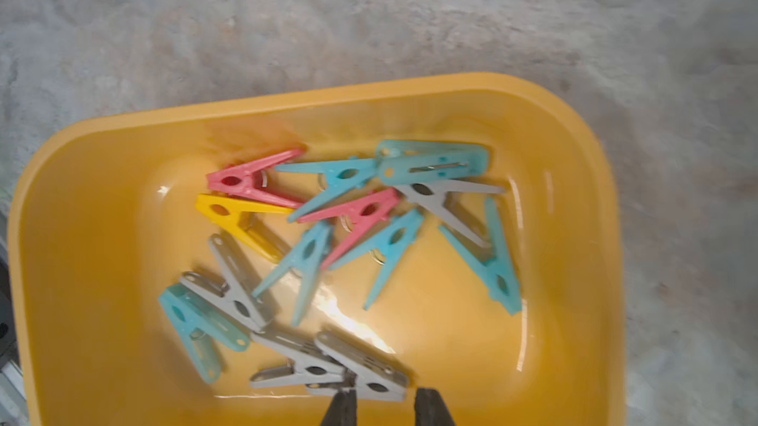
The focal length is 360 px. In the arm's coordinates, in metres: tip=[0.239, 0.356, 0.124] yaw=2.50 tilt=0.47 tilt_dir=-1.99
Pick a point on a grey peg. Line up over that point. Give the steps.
Grey peg: at (360, 368)
Where the gripper would land: (411, 291)
Gap right in the picture ~ -0.027 m
Gap up in the picture ~ -0.038 m
Picture right, in the arm's axes = (cos(yaw), sin(yaw)) = (cos(2.50), sin(2.50)) = (-0.801, 0.598)
Picture up, in the arm's axes = (-sin(yaw), cos(yaw)) = (-0.598, -0.801)
Move = gap right * picture right + gap up * picture up = -0.027 * (-0.801, 0.598) + (-0.038) * (-0.598, -0.801) = (0.044, 0.014) m
Target = tip + move = (0.239, 0.356) + (0.044, 0.014) = (0.283, 0.370) m
Distance to move = sqrt(0.044**2 + 0.014**2) = 0.046 m
Lined up already (within 0.02 m)? 0.046 >= 0.02, so no
